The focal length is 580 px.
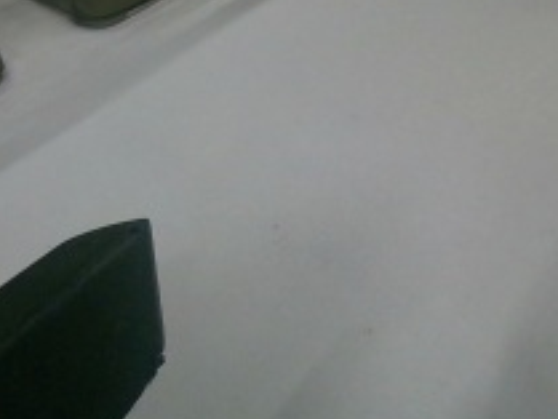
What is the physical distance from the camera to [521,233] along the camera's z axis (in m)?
0.162

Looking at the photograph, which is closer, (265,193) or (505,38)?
(265,193)

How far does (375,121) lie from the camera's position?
0.192 metres

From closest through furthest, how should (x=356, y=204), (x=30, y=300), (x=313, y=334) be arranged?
(x=30, y=300)
(x=313, y=334)
(x=356, y=204)

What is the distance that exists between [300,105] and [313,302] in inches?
2.98

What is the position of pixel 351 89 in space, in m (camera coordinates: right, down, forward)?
(0.026, -0.042, 0.203)

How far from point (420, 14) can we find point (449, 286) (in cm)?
13.2

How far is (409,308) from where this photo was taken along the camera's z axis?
14.8 centimetres

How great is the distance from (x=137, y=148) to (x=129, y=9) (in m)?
0.068

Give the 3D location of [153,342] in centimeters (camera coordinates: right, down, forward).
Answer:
(-1.8, 2.0, 9.2)

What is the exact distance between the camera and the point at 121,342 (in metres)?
0.084

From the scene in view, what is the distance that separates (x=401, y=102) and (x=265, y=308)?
9.2 cm

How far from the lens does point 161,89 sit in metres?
0.202

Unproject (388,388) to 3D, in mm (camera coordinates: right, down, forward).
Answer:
(26, 42, 135)

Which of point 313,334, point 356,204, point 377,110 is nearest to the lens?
point 313,334

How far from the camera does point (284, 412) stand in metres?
0.132

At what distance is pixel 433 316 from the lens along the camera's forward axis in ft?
0.479

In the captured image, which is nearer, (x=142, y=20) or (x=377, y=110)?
(x=377, y=110)

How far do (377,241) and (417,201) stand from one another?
20 millimetres

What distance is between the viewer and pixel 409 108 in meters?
0.197

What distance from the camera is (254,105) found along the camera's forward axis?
0.197m
